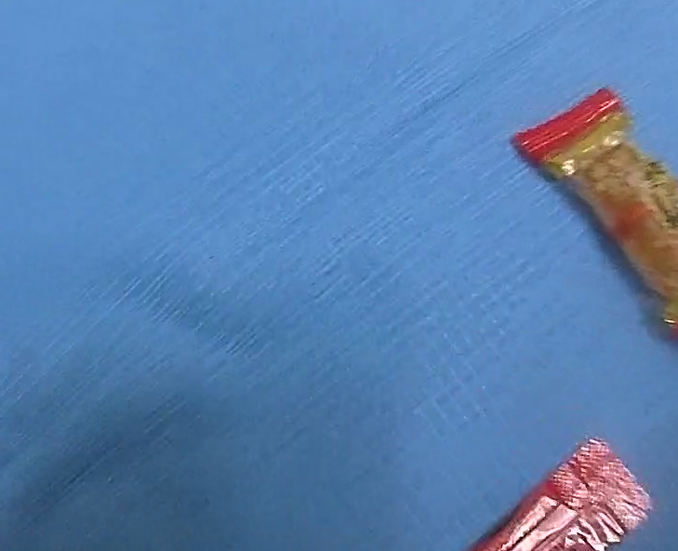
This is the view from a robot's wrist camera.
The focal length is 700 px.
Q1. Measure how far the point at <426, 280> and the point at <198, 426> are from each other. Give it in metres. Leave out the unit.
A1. 0.075

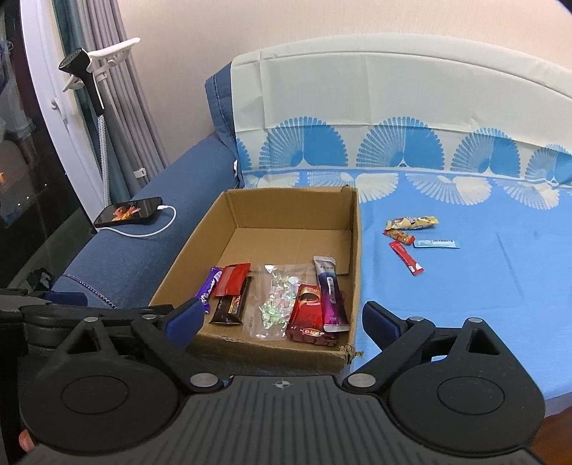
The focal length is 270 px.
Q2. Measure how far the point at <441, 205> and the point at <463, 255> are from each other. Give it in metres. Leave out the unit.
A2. 0.179

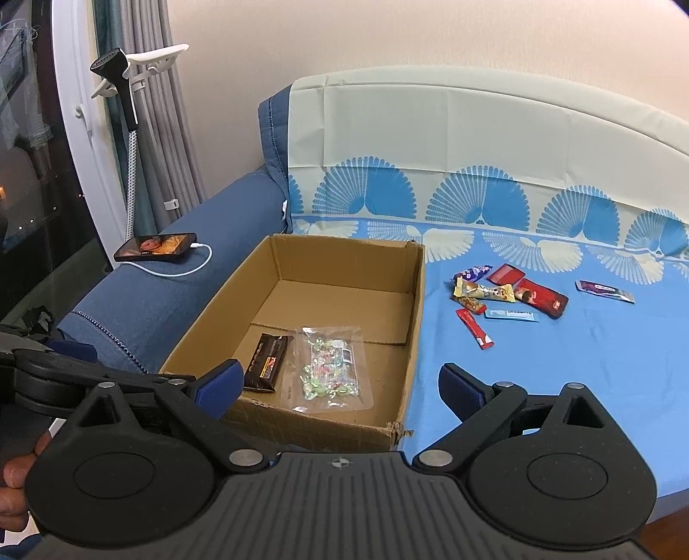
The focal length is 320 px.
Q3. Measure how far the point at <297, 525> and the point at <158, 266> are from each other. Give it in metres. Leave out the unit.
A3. 0.531

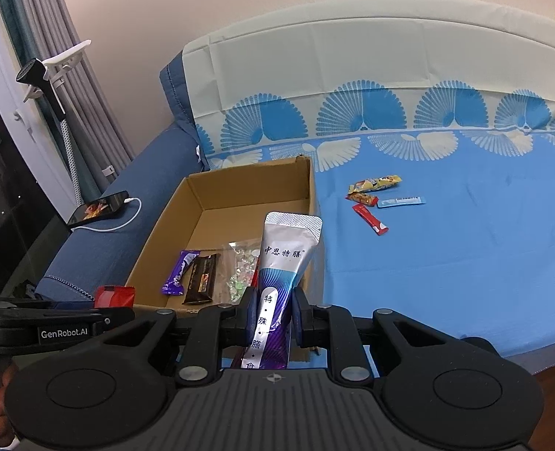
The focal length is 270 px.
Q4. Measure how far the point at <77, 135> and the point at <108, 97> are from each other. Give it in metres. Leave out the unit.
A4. 0.315

